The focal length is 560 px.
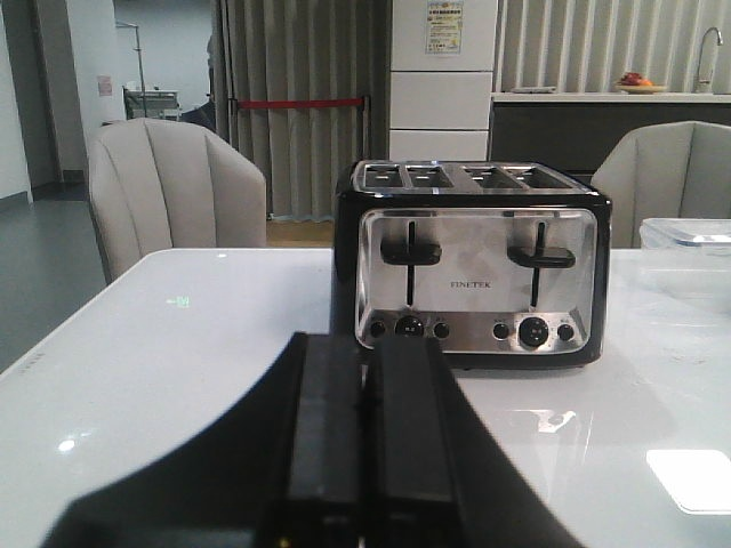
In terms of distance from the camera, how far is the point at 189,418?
46.8 cm

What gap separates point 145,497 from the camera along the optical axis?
0.064 meters

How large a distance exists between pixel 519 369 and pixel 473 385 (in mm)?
47

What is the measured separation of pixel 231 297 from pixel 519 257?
395 mm

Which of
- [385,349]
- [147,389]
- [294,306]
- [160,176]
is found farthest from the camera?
[160,176]

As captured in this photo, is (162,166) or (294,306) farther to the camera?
(162,166)

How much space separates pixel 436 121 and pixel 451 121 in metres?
0.088

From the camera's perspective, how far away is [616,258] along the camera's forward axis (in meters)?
0.898

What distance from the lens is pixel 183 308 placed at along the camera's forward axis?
693 millimetres

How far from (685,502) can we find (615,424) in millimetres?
92

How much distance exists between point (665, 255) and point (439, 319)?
41.4 centimetres

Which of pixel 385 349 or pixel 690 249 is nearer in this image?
pixel 385 349

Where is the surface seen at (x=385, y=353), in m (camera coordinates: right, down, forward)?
(0.004, 0.020, 0.109)

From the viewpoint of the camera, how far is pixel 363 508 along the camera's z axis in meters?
0.075

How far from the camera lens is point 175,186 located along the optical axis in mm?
1590

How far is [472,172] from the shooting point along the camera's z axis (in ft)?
2.167

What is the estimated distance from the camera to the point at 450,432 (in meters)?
0.085

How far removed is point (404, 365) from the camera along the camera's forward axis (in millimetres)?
104

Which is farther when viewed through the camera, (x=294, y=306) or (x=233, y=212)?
(x=233, y=212)

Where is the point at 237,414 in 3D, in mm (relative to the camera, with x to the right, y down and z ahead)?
(-20, 25, 86)

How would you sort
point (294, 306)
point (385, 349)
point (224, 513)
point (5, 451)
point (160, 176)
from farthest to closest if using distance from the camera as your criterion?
point (160, 176)
point (294, 306)
point (5, 451)
point (385, 349)
point (224, 513)

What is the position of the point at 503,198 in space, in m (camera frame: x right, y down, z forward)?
(0.121, -0.045, 0.496)
